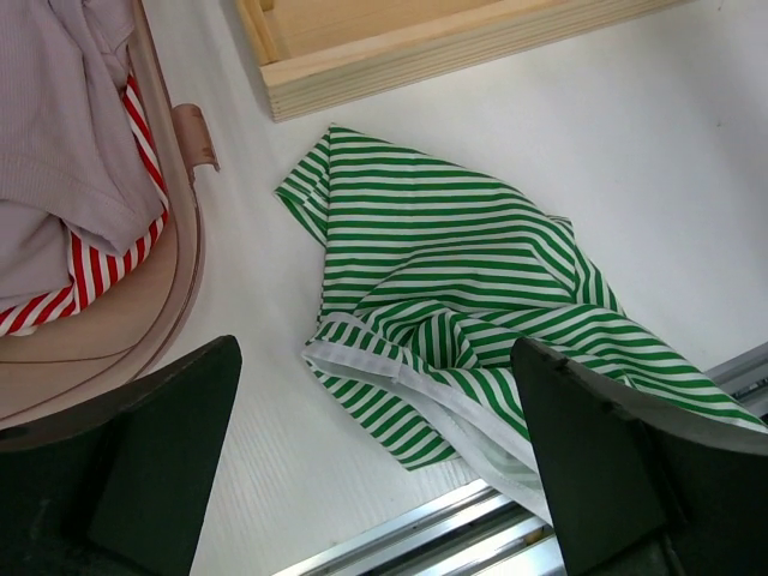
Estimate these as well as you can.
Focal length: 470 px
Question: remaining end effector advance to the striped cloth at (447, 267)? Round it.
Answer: 0.15 m.

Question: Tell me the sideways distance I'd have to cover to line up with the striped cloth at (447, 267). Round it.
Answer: Right 0.04 m.

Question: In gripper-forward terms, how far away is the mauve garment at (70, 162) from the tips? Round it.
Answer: 0.14 m.

